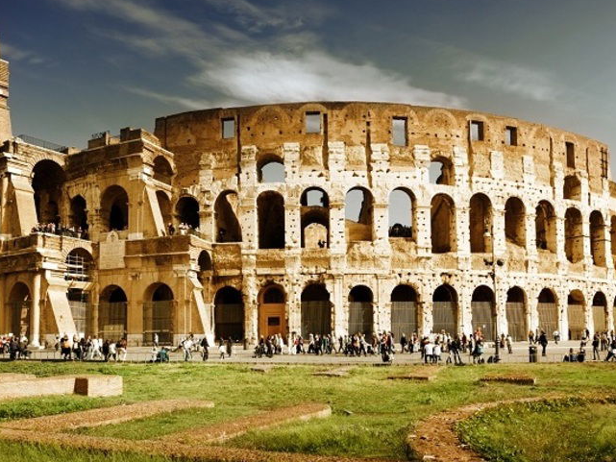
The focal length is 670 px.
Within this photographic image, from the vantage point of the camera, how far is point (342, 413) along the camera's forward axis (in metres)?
10.2

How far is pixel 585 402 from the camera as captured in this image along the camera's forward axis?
1147cm

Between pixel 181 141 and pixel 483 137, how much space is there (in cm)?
1549

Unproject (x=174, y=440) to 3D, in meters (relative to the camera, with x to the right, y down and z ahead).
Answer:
(-1.44, 2.26, 7.15)

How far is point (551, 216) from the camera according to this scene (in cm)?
3660

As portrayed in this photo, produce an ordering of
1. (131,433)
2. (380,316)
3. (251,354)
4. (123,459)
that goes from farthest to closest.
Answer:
(380,316), (251,354), (131,433), (123,459)

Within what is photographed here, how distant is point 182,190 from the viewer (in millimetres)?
33551

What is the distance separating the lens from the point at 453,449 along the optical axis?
22.0 feet

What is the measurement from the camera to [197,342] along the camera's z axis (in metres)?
28.8

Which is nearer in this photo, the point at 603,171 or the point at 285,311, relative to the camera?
the point at 285,311

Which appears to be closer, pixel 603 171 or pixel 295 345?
pixel 295 345

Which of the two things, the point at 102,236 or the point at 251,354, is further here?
the point at 102,236

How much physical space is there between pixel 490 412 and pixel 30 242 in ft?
80.1

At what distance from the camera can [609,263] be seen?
3960 centimetres

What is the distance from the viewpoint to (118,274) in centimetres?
3121

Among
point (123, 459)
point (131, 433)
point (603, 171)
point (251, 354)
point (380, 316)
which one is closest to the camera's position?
point (123, 459)

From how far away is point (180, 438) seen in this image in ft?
23.8

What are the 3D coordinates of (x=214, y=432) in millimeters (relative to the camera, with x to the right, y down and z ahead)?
(-1062, 2298, 7559)

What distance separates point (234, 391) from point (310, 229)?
22666 millimetres

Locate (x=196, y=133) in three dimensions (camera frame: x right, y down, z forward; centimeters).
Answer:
(-564, -491, 3358)

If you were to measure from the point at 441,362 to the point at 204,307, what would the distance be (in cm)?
1200

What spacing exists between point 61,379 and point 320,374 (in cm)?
678

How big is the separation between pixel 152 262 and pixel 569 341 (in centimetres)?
2166
